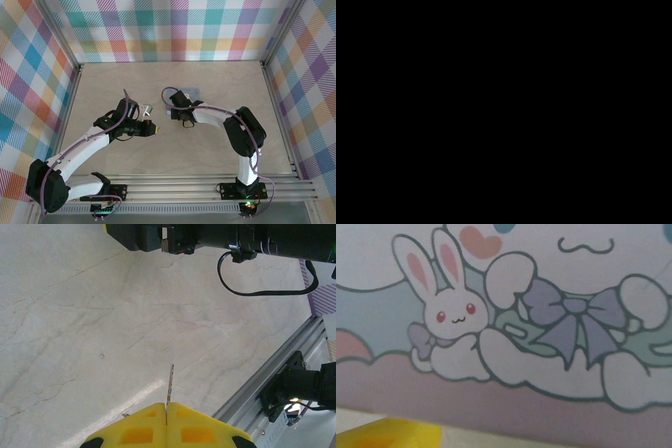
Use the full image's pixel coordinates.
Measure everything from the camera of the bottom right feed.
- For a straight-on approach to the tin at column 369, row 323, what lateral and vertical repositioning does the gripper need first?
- 3.1 centimeters left / 4.5 centimeters up
